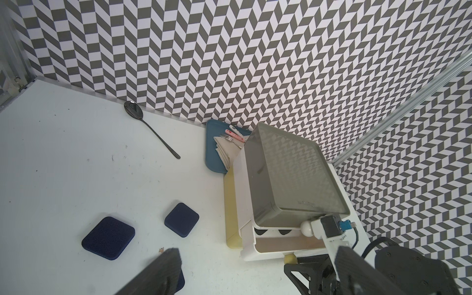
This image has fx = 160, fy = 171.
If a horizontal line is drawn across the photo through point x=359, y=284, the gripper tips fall above it.
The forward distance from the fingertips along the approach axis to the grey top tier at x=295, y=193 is 0.192m.
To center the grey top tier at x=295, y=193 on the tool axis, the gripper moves 0.087m right and 0.110m down.
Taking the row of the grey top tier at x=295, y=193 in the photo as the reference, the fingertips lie below it.
